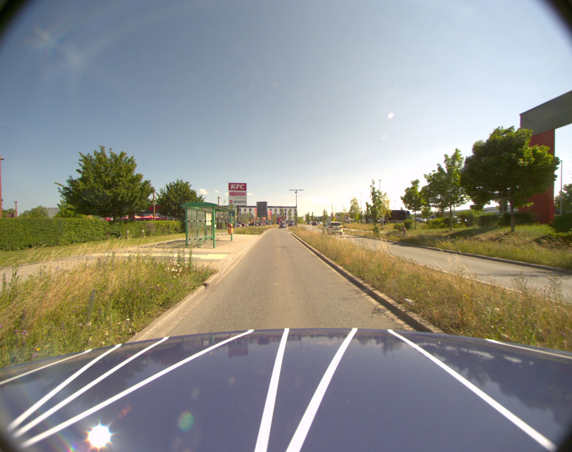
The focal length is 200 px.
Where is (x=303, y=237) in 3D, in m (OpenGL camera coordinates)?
(1.40, -0.77, -16.87)

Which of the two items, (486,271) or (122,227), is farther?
(122,227)

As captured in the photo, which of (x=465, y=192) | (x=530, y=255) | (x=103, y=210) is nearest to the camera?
(x=530, y=255)

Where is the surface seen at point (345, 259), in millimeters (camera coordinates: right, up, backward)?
(2037, -1083, -7052)

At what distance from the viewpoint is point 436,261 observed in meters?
8.78

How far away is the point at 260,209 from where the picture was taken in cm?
4575

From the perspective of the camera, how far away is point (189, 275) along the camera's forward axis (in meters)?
5.60

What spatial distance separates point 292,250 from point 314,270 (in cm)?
520

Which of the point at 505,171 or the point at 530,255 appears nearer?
the point at 530,255

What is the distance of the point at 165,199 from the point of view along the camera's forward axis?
897 inches

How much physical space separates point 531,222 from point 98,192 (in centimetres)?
3513

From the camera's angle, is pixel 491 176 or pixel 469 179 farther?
pixel 469 179

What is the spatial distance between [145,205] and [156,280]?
12.6 metres

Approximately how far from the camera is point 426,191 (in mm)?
20642

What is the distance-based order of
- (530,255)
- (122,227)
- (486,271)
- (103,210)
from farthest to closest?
(122,227), (103,210), (530,255), (486,271)

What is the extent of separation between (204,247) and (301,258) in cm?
647

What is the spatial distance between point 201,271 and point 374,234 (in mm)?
18710

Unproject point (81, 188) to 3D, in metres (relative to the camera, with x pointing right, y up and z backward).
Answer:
(-12.90, 2.49, -12.58)

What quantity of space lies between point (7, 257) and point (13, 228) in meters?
1.51

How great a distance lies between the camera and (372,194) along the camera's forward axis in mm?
21587

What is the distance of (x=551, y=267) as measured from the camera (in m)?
6.92

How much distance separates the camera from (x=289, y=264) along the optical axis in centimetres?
827

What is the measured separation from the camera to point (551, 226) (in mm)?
11859
